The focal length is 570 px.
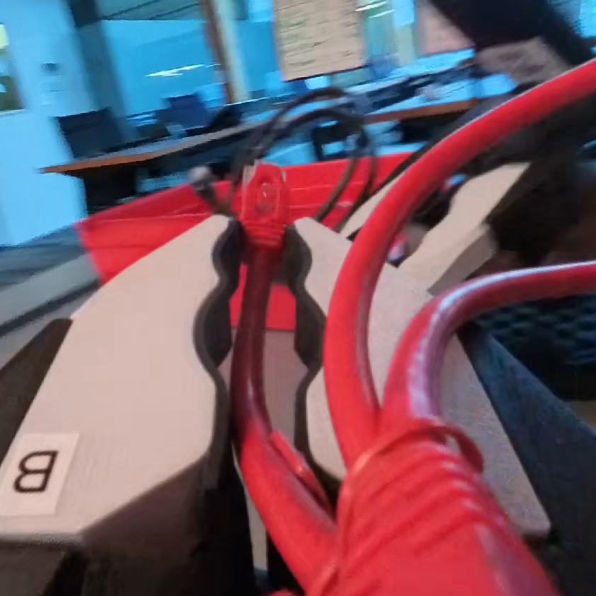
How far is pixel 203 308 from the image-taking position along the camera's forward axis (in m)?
0.096

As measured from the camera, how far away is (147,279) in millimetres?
102

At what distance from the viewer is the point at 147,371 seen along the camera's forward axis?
84 millimetres

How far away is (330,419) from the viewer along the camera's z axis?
0.078 meters

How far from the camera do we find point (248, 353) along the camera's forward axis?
11.1 centimetres

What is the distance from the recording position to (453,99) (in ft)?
5.973

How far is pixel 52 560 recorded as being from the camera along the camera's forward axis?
0.201ft

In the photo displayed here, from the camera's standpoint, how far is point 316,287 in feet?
0.336
